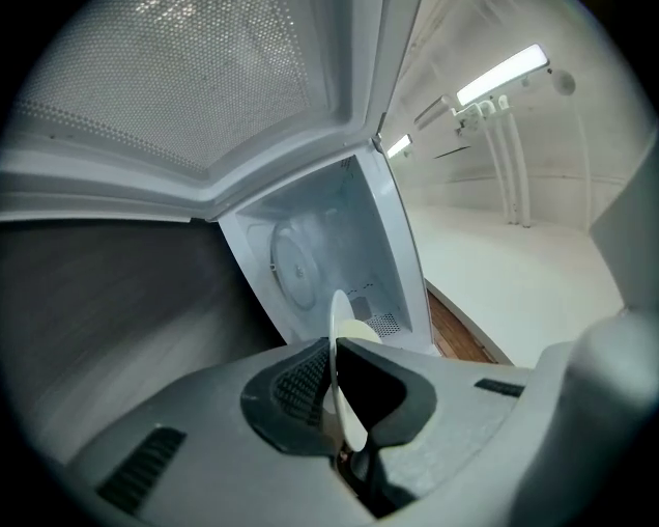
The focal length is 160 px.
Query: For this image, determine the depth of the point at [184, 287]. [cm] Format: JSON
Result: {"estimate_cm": 12.9}
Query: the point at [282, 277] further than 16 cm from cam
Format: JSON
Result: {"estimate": true}
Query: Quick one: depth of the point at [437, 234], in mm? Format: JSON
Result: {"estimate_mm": 1678}
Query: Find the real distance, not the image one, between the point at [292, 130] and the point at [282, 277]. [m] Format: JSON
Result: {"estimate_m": 0.215}
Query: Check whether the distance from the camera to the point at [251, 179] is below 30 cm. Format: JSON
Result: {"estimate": true}
